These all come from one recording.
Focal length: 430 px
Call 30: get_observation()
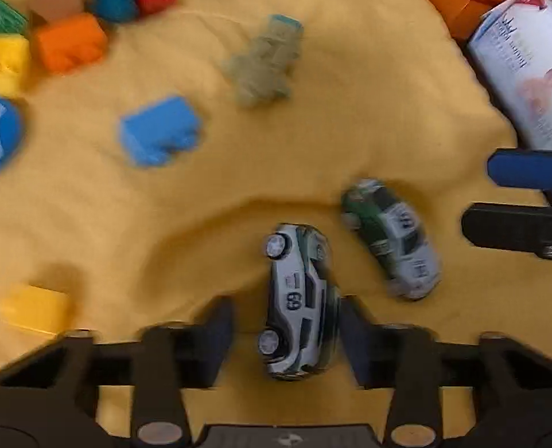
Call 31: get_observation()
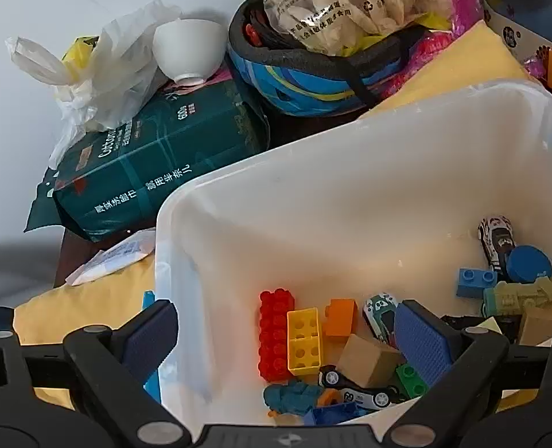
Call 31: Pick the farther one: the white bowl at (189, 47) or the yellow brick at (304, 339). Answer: The white bowl.
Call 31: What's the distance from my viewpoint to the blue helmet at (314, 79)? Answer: Approximately 440 mm.
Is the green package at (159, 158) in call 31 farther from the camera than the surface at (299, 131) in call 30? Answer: Yes.
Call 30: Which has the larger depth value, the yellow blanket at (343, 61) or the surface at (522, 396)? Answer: The yellow blanket at (343, 61).
